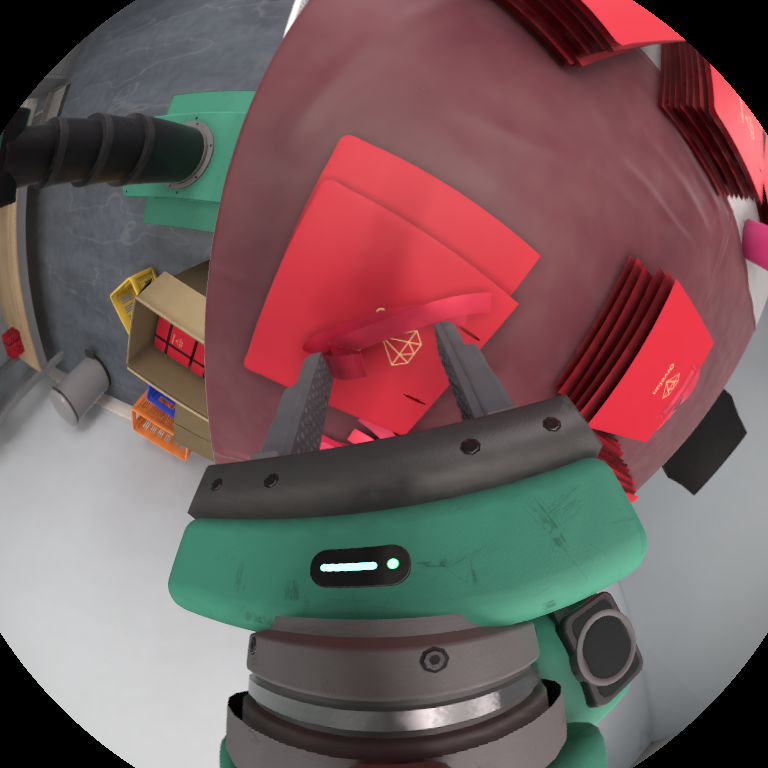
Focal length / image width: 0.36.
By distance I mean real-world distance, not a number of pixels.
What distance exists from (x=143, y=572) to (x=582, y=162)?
157.2 cm

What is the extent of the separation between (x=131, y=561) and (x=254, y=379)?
1.286 meters

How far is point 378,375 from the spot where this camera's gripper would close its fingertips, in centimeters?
5.8

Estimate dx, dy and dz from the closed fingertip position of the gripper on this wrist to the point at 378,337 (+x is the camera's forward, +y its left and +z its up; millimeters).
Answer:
(36, 2, 15)

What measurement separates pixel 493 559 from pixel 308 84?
23.2 cm

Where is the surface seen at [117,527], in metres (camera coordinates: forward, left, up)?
(0.699, 1.200, -0.646)

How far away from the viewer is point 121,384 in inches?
42.90

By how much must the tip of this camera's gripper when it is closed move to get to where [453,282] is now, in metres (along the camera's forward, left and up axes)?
(0.015, -0.047, 0.049)

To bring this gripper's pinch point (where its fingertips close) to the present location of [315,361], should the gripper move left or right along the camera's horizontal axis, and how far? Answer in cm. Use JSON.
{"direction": "left", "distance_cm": 3.4}

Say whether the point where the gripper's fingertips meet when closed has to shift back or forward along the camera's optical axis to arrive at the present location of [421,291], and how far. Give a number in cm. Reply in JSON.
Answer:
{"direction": "forward", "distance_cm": 1.9}

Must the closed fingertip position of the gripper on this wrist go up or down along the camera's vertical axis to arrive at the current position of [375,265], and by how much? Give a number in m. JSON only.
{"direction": "up", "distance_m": 0.056}

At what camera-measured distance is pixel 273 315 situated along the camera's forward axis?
0.175 meters

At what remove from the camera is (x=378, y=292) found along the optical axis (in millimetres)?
170

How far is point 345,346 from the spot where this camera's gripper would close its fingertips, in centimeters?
4.6

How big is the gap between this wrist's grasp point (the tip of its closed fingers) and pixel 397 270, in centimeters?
5.5

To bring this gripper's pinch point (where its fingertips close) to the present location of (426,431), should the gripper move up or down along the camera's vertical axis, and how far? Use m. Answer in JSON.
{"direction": "down", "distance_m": 0.029}

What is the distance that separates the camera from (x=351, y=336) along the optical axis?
0.609 feet

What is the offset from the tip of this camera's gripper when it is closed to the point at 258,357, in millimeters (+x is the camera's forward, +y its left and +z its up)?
(43, 94, 3)

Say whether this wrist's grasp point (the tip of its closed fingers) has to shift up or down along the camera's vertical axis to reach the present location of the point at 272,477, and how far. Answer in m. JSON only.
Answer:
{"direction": "down", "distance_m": 0.042}

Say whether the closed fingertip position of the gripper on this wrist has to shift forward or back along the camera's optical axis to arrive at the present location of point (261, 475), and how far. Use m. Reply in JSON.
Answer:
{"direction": "back", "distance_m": 0.085}
